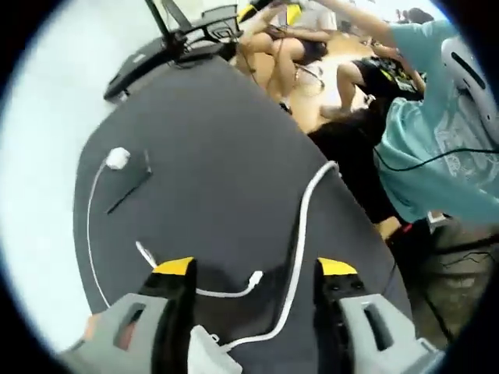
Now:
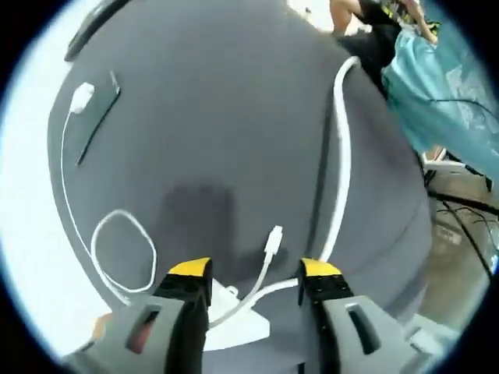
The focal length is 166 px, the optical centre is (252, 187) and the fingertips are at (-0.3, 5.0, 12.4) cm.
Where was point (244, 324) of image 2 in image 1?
[221, 365]
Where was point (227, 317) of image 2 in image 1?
[206, 354]
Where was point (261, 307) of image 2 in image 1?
[237, 355]
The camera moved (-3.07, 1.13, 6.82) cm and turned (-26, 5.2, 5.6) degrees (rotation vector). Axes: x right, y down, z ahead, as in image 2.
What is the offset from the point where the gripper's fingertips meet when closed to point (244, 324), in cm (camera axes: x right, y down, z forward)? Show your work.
In image 1: (221, 365)
Lens distortion: too large to triangulate
Depth by eye: about 13.1 cm
Right of the camera: about -0.8 cm
Down from the camera: about 14.7 cm
From the fingertips = (right, down, depth) - fingertips = (-0.8, 14.7, 13.1) - (-0.3, 5.0, 12.4) = (-0.5, 9.7, 0.7) cm
Between the fingers? no
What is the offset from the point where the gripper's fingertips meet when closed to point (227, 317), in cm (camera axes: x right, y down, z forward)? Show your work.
In image 1: (206, 354)
Lens distortion: too large to triangulate
Depth by eye: about 12.9 cm
Right of the camera: about -2.6 cm
Down from the camera: about 13.3 cm
From the fingertips = (right, down, depth) - fingertips = (-2.6, 13.3, 12.9) - (-0.3, 5.0, 12.4) = (-2.3, 8.3, 0.5) cm
Between the fingers? no
